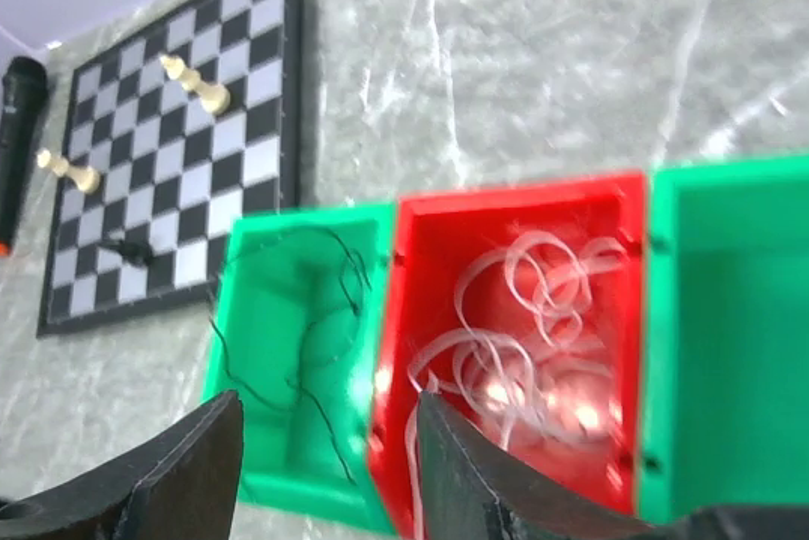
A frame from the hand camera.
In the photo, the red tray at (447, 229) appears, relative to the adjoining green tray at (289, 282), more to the right.
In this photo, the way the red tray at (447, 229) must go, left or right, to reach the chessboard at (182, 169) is left.
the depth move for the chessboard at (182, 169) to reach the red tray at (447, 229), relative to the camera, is closer
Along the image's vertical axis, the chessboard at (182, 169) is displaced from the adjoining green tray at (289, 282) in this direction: up.
